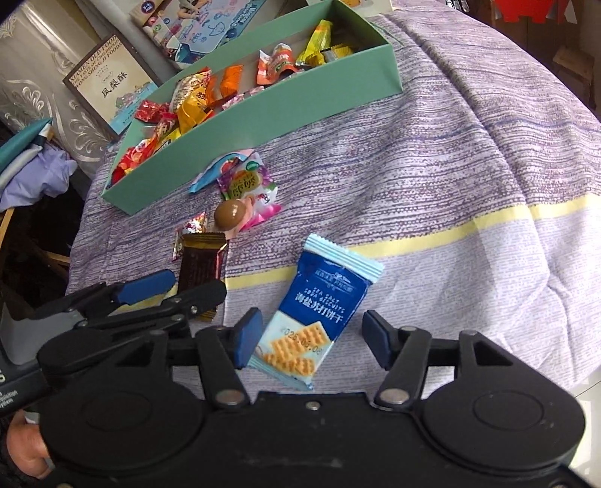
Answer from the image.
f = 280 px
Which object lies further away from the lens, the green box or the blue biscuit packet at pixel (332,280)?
green box
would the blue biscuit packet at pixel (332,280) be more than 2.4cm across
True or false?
True
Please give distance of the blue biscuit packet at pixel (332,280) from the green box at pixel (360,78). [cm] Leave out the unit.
18.5
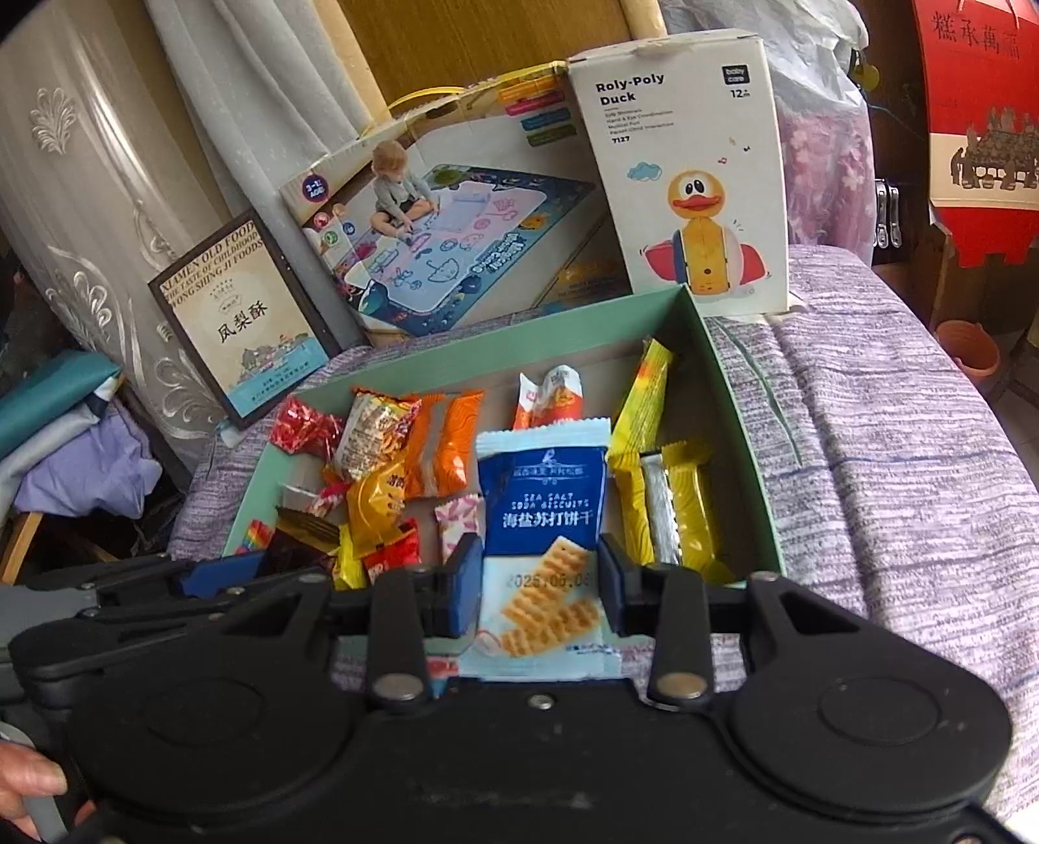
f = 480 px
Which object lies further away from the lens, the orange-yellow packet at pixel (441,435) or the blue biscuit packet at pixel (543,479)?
orange-yellow packet
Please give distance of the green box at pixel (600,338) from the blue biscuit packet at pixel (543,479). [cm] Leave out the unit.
24.6
